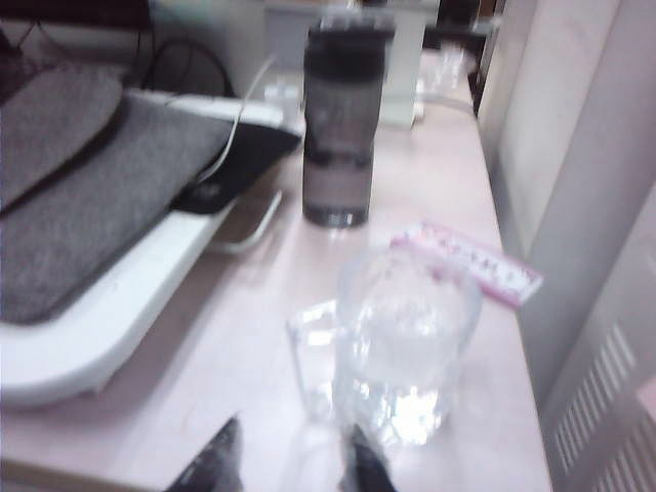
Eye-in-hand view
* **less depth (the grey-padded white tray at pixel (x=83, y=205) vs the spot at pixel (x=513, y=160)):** The grey-padded white tray at pixel (x=83, y=205)
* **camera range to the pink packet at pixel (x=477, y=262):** 428 mm
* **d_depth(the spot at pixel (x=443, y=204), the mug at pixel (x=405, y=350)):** 299 mm
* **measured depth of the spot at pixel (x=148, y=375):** 315 mm
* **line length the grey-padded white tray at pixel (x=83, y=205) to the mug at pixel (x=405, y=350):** 269 mm
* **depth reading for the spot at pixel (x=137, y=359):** 326 mm
